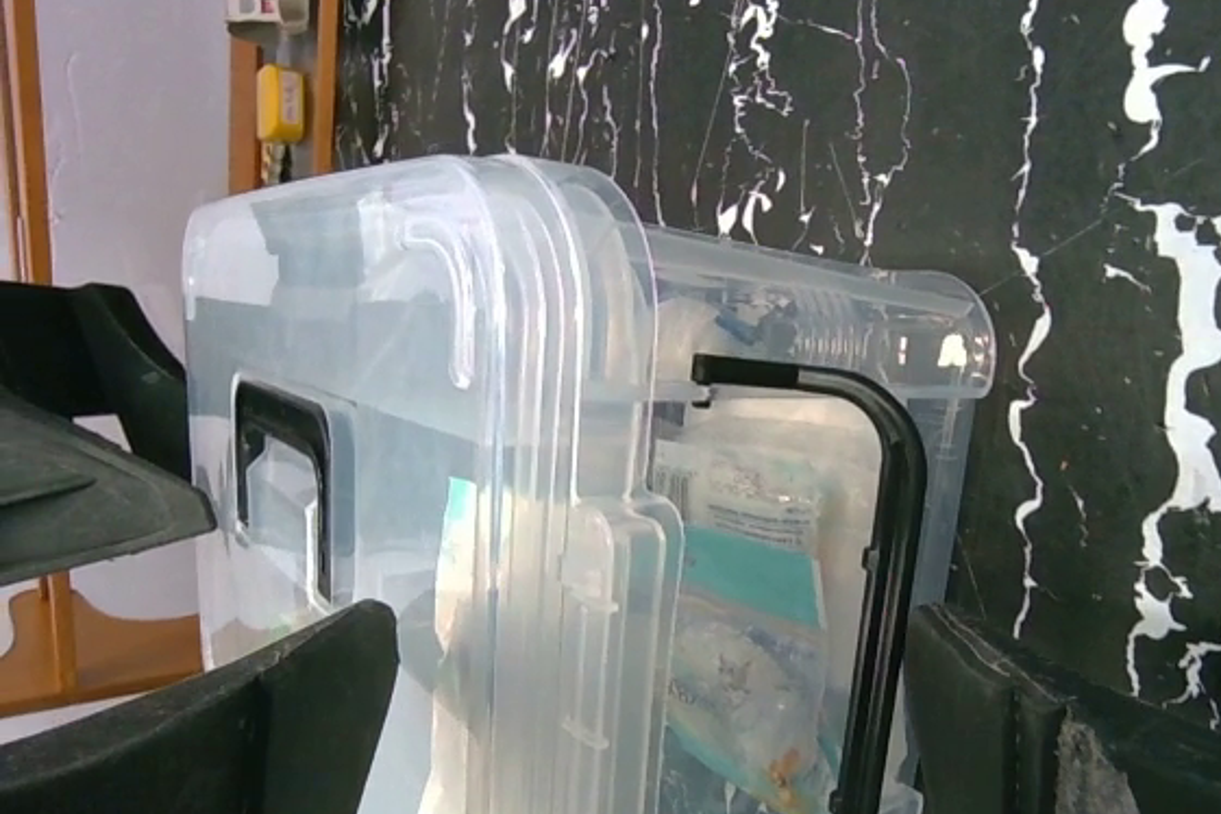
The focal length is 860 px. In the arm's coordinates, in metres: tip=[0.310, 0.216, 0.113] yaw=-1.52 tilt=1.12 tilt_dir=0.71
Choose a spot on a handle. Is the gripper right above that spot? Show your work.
Handle: pixel (893, 553)
Where the gripper would land: (651, 615)
Offset right in the picture ≈ 0.029 m
Offset up in the picture ≈ 0.012 m
Picture right, in the arm's axes = (cos(yaw), sin(yaw)) = (cos(-1.52), sin(-1.52)) = (0.051, -0.999)
Picture up, in the arm's axes = (-sin(yaw), cos(yaw)) = (0.999, 0.051)
Move = offset right × picture right + offset up × picture up = 0.029 × (0.051, -0.999) + 0.012 × (0.999, 0.051) = (0.013, -0.028) m
Target = tip + move = (0.310, 0.216) + (0.013, -0.028) = (0.323, 0.188) m
Length of the move = √(0.013² + (-0.028)²) = 0.031 m
Lined up (within 0.02 m)? 0.031 ≥ 0.02, so no
